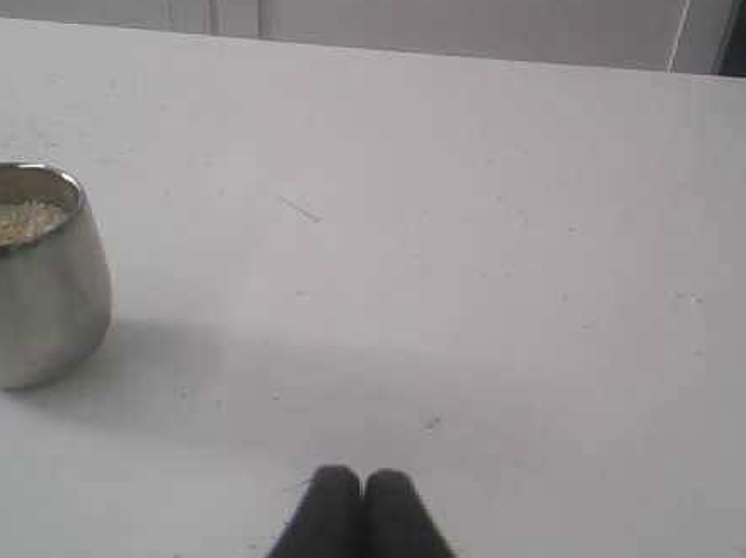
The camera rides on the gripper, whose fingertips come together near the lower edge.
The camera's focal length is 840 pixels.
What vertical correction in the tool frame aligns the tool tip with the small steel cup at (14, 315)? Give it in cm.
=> Down 4.3 centimeters
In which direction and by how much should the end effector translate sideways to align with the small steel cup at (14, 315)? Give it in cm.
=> Left 13.0 centimeters
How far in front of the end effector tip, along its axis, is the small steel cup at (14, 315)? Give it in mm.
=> Roughly 202 millimeters
